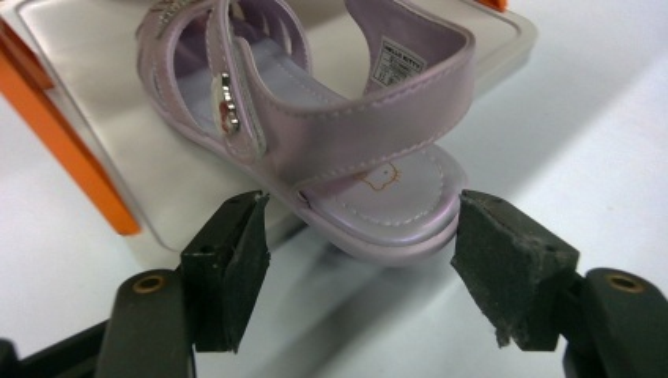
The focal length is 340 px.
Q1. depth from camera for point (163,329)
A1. That's 5.3 centimeters.

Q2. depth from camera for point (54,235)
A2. That's 13.8 centimeters.

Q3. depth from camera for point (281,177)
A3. That's 9.5 centimeters.

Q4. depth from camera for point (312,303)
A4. That's 12.2 centimeters.

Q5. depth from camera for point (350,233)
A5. That's 11.1 centimeters.

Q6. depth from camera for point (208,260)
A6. That's 6.5 centimeters.

